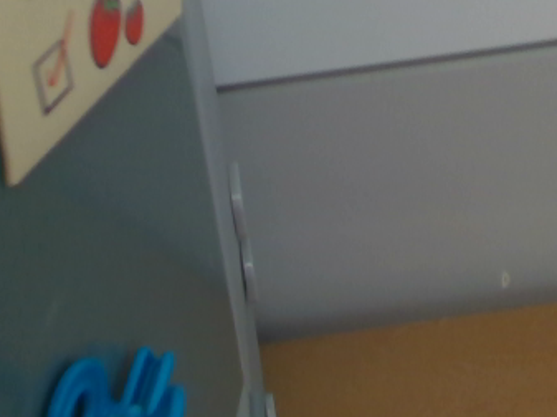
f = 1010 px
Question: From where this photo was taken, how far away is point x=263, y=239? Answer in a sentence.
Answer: Measured from the camera, point x=263, y=239 is 0.546 m away.

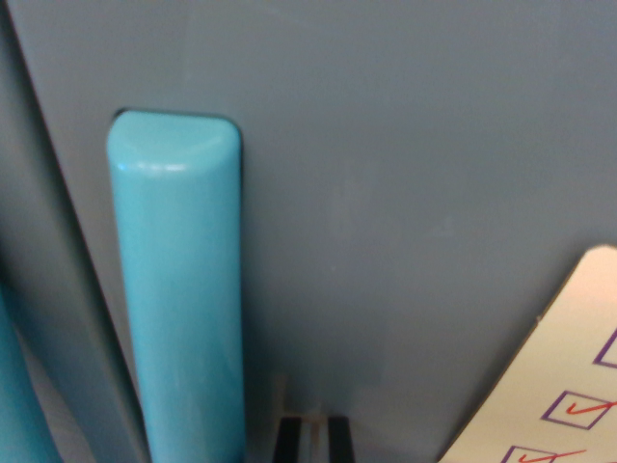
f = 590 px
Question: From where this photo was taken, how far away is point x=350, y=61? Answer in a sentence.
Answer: Measured from the camera, point x=350, y=61 is 0.088 m away.

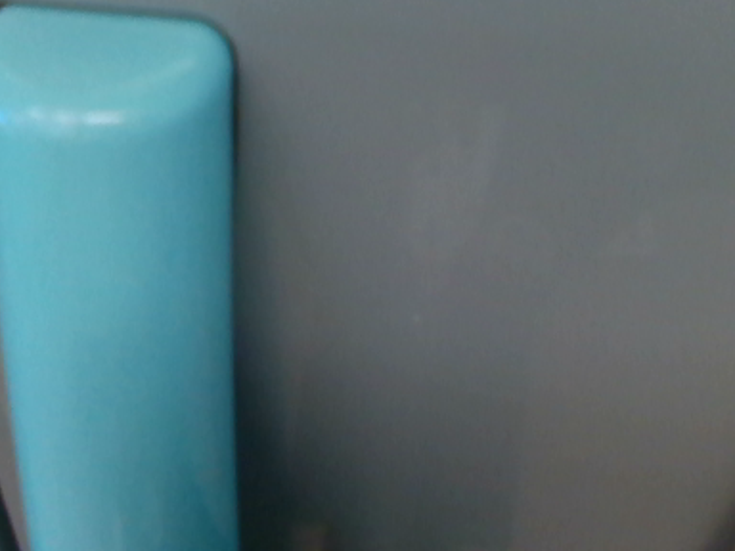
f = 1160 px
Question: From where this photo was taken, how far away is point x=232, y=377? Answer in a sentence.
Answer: Measured from the camera, point x=232, y=377 is 0.111 m away.

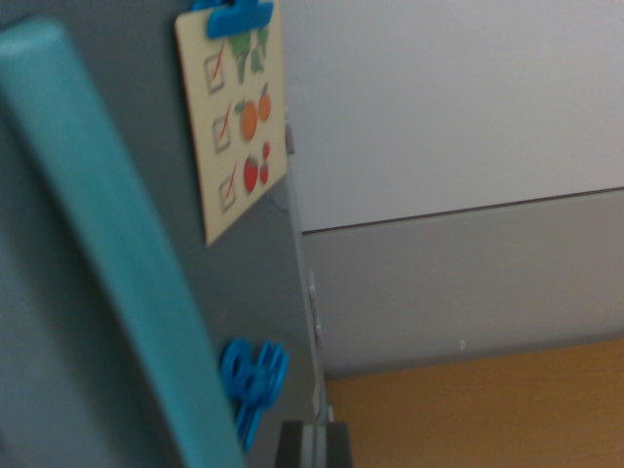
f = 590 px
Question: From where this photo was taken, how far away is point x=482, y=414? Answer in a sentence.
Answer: Measured from the camera, point x=482, y=414 is 0.542 m away.

